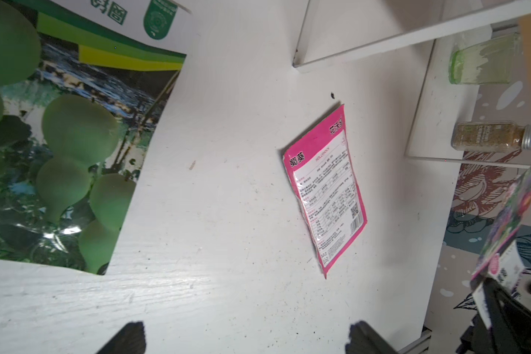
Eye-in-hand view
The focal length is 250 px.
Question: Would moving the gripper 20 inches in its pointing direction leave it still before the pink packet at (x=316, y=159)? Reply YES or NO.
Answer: NO

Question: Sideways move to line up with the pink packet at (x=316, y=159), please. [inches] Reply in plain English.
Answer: Measured sideways from the fingers, the position of the pink packet at (x=316, y=159) is 3.0 inches to the right.

